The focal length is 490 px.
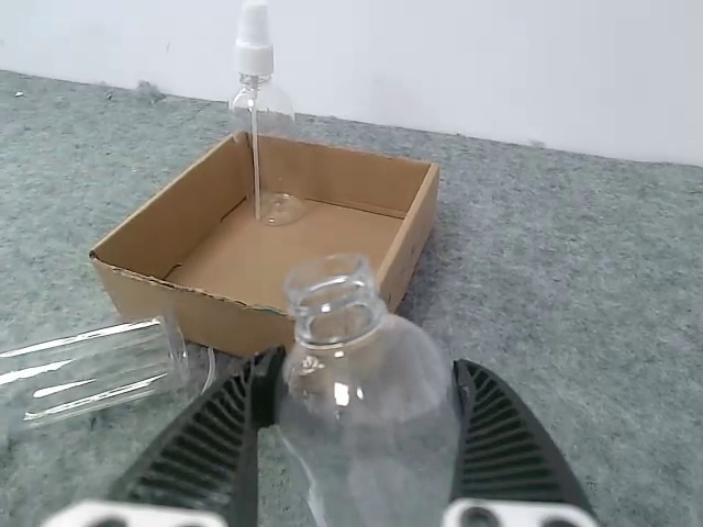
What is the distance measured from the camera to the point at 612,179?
1.364 ft

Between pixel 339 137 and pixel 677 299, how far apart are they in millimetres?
310

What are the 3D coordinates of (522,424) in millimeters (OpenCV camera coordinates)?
(31, 31, 96)

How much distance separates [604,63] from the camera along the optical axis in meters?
0.401

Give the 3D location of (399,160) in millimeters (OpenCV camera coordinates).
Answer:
(26, -73, 348)

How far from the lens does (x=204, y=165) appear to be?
353mm

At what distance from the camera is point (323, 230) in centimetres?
37.6

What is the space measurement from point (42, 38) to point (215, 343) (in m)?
0.483

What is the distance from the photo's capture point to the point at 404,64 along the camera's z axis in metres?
0.448

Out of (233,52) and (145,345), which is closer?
(145,345)

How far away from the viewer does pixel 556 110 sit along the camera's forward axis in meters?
0.437

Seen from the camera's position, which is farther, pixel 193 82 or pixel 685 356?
pixel 193 82

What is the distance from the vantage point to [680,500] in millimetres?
219

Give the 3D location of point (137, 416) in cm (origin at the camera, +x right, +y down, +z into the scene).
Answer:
(-11.5, 7.8, 25.5)

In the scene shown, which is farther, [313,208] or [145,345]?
[313,208]

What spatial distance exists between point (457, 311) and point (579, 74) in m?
0.246

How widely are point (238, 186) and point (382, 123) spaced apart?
0.174 m

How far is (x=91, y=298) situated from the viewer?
324mm

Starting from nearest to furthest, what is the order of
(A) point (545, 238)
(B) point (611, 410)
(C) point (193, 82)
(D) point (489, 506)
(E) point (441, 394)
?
(D) point (489, 506) → (E) point (441, 394) → (B) point (611, 410) → (A) point (545, 238) → (C) point (193, 82)

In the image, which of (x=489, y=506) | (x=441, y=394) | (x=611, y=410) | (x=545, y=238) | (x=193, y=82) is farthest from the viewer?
(x=193, y=82)

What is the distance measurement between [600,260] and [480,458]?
0.289m

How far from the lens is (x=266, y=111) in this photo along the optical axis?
0.331m

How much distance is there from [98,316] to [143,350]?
49mm
